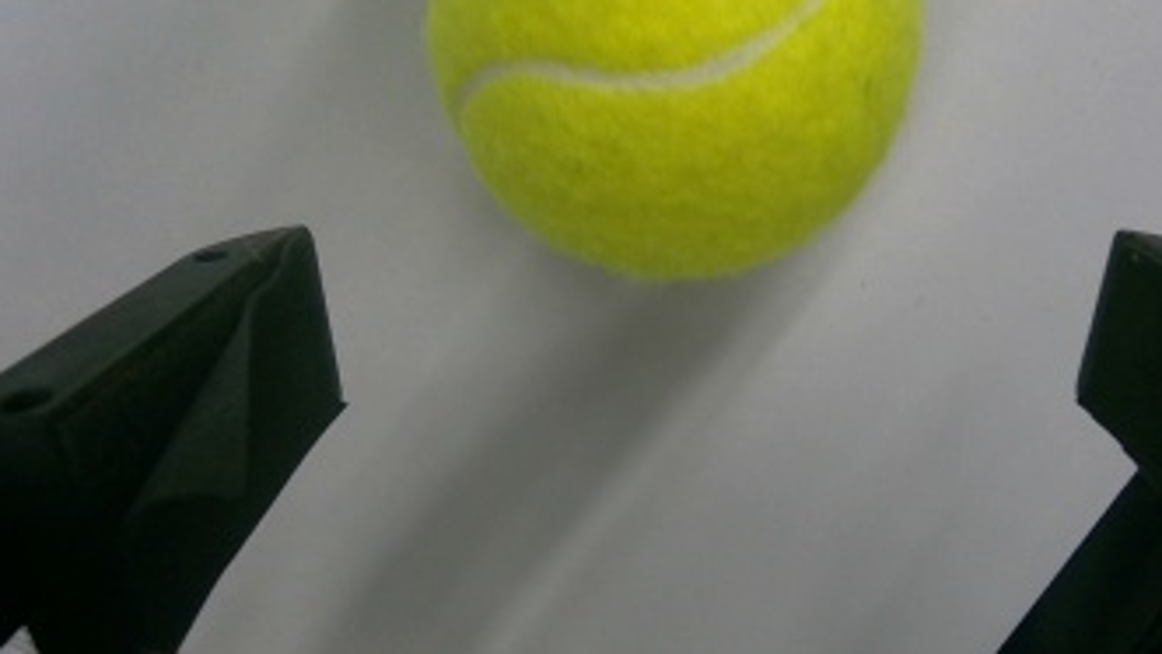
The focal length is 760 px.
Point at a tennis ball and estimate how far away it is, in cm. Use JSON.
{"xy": [673, 29], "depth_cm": 7.7}
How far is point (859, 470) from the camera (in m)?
0.16
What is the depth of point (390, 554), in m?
0.14
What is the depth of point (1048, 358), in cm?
16.5
